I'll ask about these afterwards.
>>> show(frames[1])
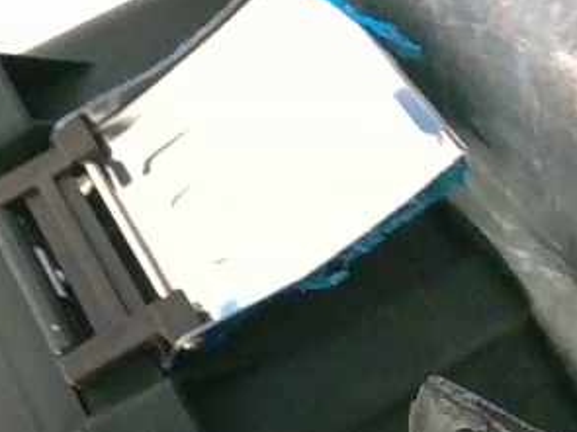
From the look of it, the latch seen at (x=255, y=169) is 18.2 cm from the camera.
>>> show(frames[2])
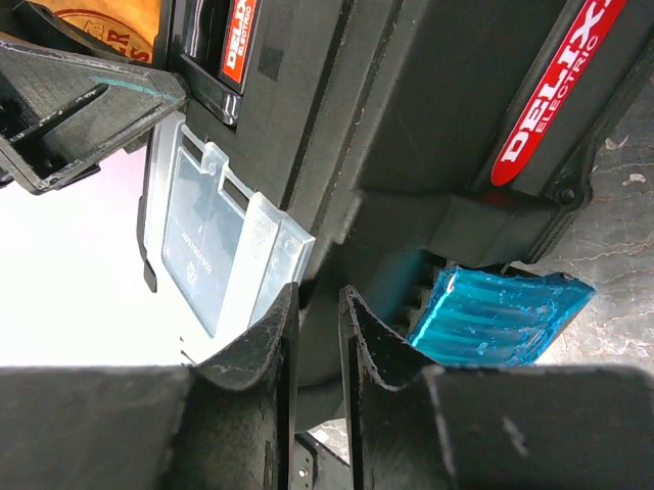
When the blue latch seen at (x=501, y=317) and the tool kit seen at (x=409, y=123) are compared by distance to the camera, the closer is the tool kit.
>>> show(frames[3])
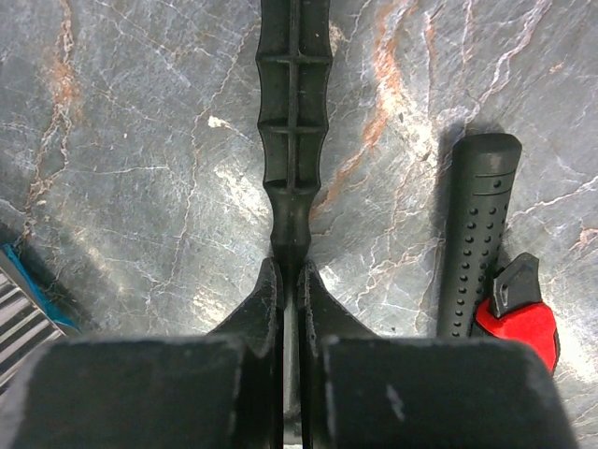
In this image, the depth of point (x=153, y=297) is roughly 17.0 cm.
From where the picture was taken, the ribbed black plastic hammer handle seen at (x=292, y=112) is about 10.9 cm away.
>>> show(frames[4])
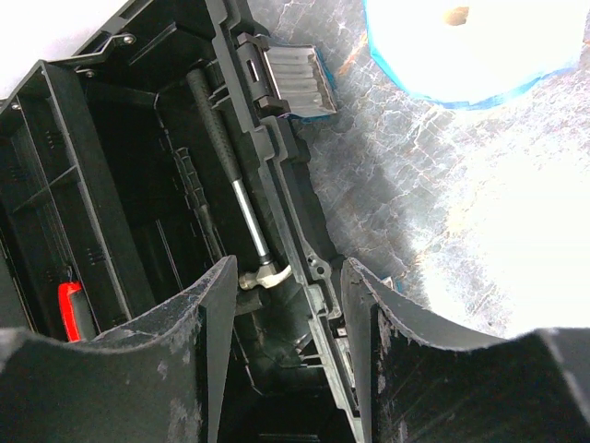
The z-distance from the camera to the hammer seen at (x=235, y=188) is 38.4 cm.
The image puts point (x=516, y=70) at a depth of 18.2 cm.
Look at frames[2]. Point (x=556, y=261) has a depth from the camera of 27.4 cm.
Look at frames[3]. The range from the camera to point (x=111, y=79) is 12.8 cm.
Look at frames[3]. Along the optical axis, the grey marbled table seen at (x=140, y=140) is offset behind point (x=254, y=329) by 5.6 cm.
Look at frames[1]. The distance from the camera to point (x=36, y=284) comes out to 17.1 cm.
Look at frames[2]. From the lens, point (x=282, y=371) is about 8.0 cm away.
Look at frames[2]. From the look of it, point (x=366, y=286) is 15.9 cm from the camera.
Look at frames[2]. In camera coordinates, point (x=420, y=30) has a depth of 10.3 cm.
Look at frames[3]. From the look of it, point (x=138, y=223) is 15.3 cm from the camera.
